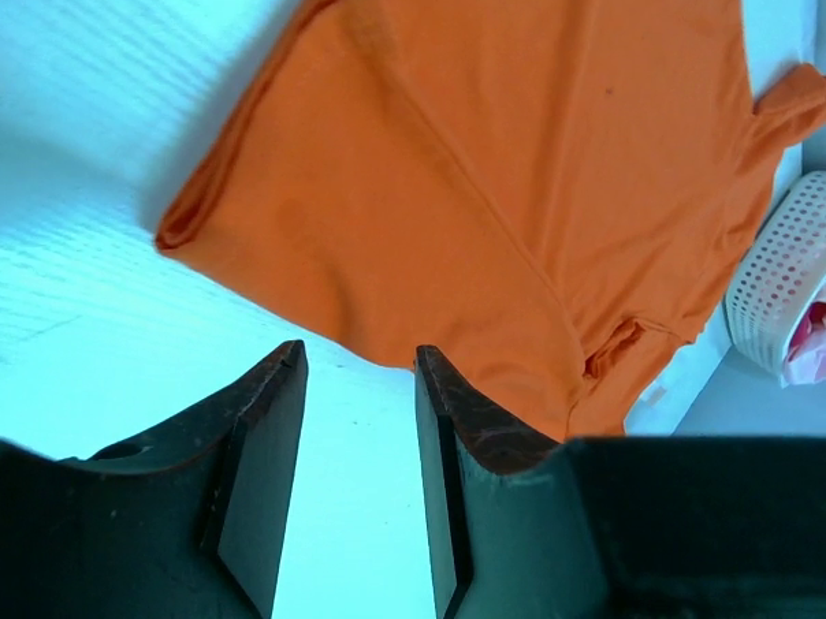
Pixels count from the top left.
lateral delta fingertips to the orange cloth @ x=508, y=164 Best guess: 7.3 centimetres right.
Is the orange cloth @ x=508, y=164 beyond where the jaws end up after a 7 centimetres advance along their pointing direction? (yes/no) Yes
